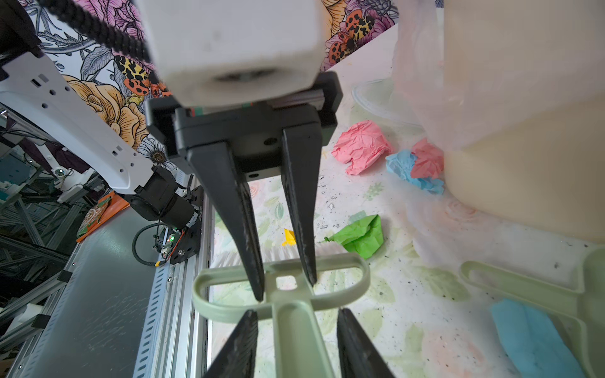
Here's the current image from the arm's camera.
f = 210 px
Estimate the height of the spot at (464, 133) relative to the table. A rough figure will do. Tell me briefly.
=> Relative to the table, the height of the spot at (464, 133) is 15cm.
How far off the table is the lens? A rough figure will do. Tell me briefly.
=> The camera is 28cm above the table.
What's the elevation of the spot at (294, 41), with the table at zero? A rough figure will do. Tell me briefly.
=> The spot at (294, 41) is 26cm above the table.
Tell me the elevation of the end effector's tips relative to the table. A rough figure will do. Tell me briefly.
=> The fingertips are 18cm off the table.
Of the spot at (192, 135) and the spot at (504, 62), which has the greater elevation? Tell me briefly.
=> Of the spot at (192, 135) and the spot at (504, 62), the spot at (192, 135) is higher.
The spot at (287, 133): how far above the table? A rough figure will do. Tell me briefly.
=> Measured up from the table, the spot at (287, 133) is at 22cm.
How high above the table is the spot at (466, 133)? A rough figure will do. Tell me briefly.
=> The spot at (466, 133) is 15cm above the table.
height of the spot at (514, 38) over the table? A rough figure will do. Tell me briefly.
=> Measured up from the table, the spot at (514, 38) is at 20cm.
